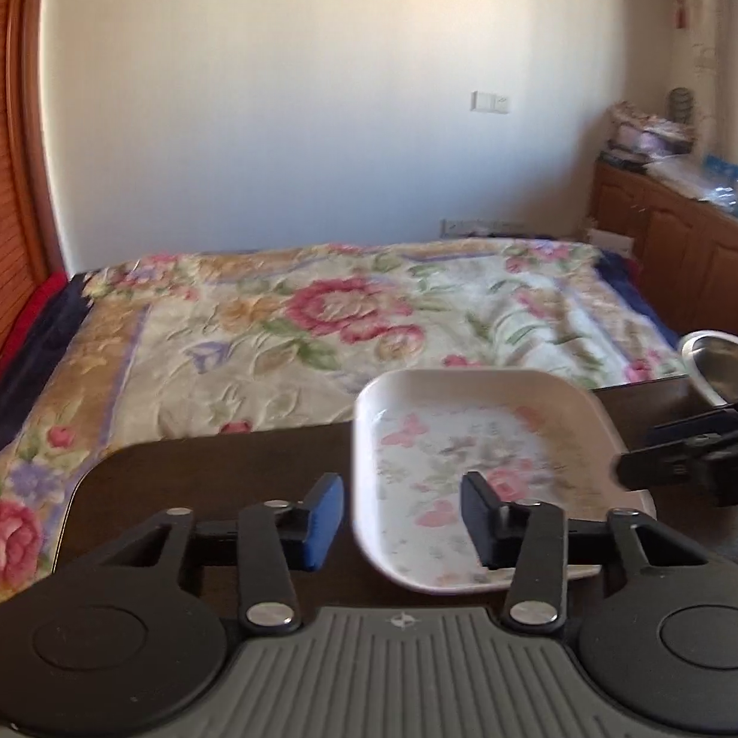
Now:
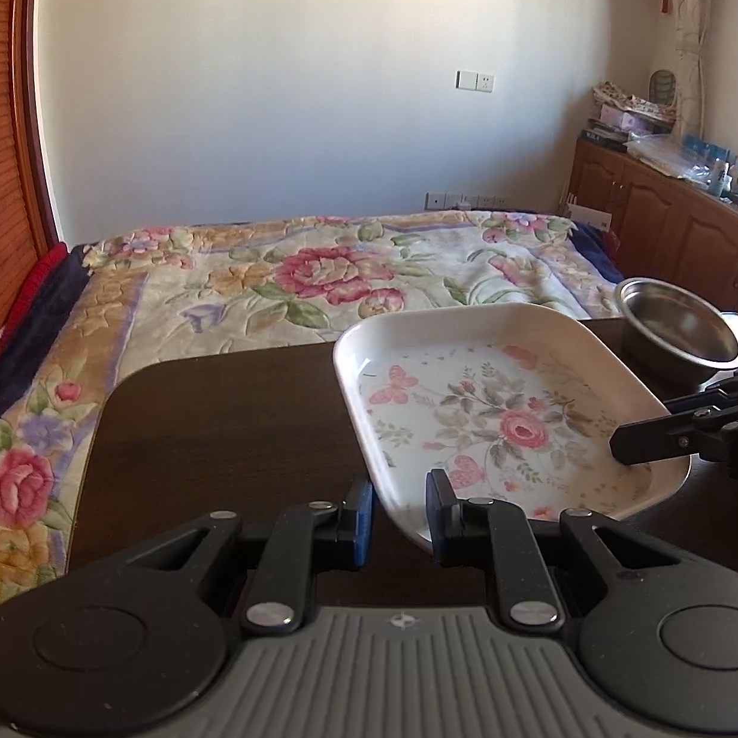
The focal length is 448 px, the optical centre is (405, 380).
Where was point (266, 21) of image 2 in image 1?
[276, 40]
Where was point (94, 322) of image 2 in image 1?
[91, 359]
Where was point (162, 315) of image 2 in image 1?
[163, 353]
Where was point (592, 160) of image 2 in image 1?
[611, 183]
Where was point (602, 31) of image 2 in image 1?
[618, 49]
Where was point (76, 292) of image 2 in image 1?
[74, 324]
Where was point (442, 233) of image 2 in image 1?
[461, 263]
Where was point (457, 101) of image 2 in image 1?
[473, 123]
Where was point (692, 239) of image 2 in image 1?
[716, 264]
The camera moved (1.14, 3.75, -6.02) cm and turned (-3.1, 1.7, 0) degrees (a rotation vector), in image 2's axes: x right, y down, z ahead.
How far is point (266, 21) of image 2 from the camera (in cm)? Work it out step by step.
Match in image 1: (276, 40)
Lens distortion: too large to triangulate
Depth by eye ≈ 125.6 cm
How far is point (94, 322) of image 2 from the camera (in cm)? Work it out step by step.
Match in image 1: (91, 359)
Lens distortion: too large to triangulate
Depth by eye ≈ 68.9 cm
